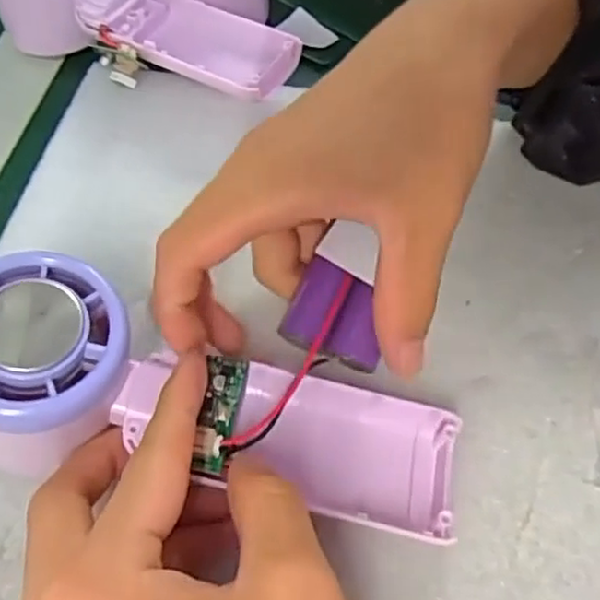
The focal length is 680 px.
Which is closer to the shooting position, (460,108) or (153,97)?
(460,108)

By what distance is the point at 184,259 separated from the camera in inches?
8.04

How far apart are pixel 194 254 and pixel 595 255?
0.568 feet

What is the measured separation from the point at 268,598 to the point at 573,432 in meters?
0.135

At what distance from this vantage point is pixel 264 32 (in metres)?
0.308

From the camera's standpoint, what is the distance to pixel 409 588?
221 mm

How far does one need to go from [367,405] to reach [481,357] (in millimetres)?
52

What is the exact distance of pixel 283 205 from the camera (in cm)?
20.0

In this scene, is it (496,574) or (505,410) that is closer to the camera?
(496,574)

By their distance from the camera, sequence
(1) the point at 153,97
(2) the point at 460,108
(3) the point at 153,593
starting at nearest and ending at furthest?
1. (3) the point at 153,593
2. (2) the point at 460,108
3. (1) the point at 153,97

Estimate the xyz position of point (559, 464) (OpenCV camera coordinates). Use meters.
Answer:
(0.087, 0.054, 0.239)

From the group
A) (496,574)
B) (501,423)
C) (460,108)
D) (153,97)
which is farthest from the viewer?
(153,97)

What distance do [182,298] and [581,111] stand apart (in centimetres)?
15.4

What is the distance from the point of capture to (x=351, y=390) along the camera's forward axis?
0.776 feet

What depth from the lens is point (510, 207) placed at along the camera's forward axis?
294mm

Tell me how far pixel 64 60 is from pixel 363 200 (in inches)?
8.37

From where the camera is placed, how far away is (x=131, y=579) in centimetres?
15.4

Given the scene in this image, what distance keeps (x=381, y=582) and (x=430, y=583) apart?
0.050ft

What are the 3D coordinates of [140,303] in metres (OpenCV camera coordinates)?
(-0.063, 0.001, 0.264)

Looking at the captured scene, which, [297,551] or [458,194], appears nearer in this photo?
[297,551]

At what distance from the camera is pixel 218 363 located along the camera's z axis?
0.229 metres

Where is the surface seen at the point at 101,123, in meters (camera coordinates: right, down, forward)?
(-0.092, -0.082, 0.304)

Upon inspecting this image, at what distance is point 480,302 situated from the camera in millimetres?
269
